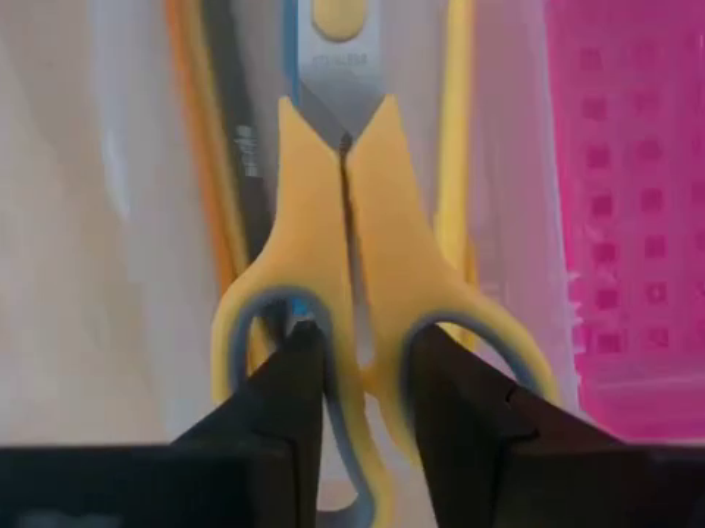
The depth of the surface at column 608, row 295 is 18.4 cm.
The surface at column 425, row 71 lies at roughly 16.9 cm from the camera.
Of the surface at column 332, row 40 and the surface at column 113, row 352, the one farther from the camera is the surface at column 113, row 352.
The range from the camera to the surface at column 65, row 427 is 19.6 cm.
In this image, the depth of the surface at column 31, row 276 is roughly 18.6 cm.
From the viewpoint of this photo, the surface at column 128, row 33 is 17.2 cm away.
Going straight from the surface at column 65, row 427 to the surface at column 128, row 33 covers 16.4 cm.
